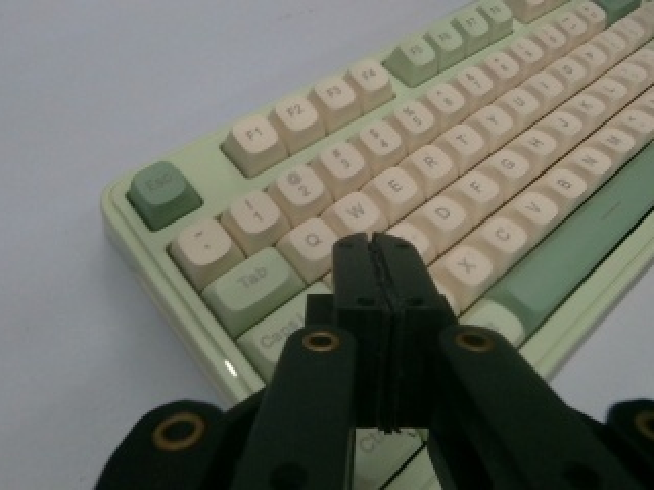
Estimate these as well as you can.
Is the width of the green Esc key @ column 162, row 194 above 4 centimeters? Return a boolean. False
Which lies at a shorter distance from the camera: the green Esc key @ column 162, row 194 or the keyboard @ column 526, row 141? The green Esc key.
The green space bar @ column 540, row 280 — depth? Approx. 14.2 centimeters.
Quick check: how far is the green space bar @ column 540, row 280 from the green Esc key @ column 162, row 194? Approx. 12.5 centimeters.
